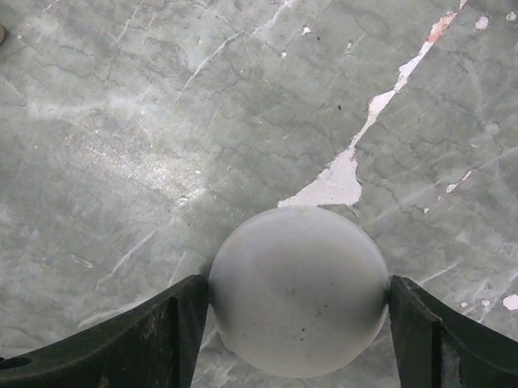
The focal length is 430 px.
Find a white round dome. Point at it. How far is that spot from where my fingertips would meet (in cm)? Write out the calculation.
Where the fingertips would meet: at (297, 288), depth ≈ 14.9 cm
White round dome: at (299, 271), depth ≈ 13.9 cm
Forward = object depth - fingertip depth = 13.9 - 14.9 = -1.0 cm
Right of the fingertips ≈ 0.1 cm
Down from the fingertips ≈ -0.7 cm
Distance = √(forward² + right² + down²) = √((-1.0)² + 0.1² + (-0.7)²) = 1.2 cm
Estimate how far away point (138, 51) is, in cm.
12.7
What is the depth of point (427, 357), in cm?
9.8
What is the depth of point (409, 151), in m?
0.14
